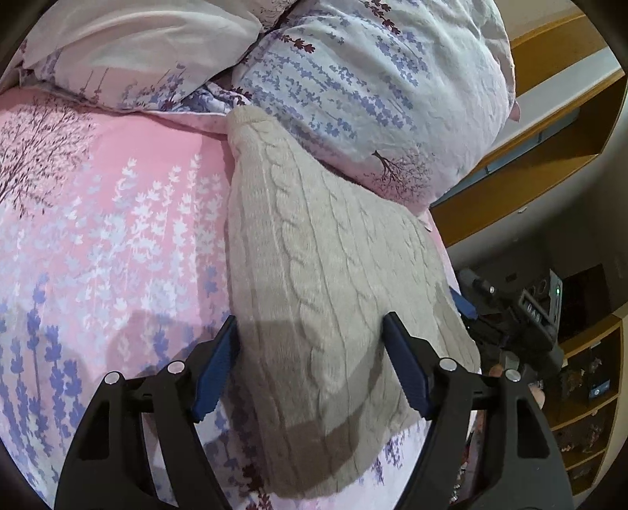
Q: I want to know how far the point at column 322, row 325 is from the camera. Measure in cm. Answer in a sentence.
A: The camera depth at the point at column 322, row 325 is 9.6 centimetres.
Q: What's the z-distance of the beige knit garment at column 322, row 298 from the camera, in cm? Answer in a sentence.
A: In camera coordinates, the beige knit garment at column 322, row 298 has a depth of 10.2 centimetres.
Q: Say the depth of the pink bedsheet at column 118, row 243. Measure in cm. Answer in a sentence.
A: Along the camera's viewing axis, the pink bedsheet at column 118, row 243 is 8.9 centimetres out.
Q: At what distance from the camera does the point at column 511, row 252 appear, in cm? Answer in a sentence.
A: Looking through the camera, the point at column 511, row 252 is about 267.9 centimetres away.
